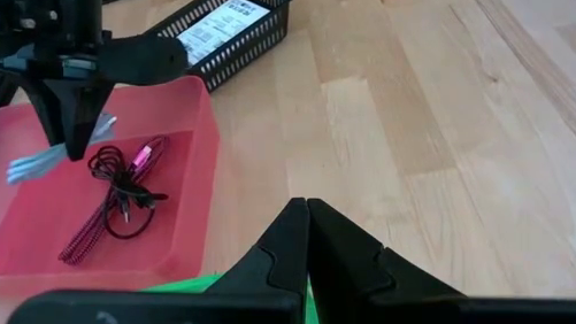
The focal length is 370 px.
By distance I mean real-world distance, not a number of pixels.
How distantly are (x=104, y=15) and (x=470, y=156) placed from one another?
22.78 inches

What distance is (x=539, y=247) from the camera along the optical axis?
0.896 ft

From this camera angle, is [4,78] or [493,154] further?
[4,78]

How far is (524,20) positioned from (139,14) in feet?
1.688

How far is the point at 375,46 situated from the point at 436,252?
0.239 m

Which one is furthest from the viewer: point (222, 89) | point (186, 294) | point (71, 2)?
point (222, 89)

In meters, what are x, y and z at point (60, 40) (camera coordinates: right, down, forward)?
(-0.162, -0.086, 0.248)

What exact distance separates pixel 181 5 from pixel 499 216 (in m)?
0.504

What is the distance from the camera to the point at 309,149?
35.5cm

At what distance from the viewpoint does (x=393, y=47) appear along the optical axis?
1.356 ft

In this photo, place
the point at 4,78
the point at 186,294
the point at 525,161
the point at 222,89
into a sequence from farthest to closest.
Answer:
the point at 4,78, the point at 222,89, the point at 525,161, the point at 186,294

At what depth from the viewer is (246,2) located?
0.455m

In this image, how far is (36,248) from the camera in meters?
0.341

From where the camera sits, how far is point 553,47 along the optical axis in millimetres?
375

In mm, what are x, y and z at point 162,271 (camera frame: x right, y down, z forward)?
(-86, 75, 250)

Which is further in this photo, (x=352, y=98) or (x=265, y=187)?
(x=352, y=98)

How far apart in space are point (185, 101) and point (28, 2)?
170 mm

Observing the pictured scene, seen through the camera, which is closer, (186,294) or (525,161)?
(186,294)

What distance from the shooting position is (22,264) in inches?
13.10

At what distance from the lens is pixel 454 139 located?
1.098 ft

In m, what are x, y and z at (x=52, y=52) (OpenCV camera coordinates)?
(-0.171, -0.080, 0.254)

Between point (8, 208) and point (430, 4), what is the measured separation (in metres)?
0.527

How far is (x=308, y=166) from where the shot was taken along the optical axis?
0.345 m
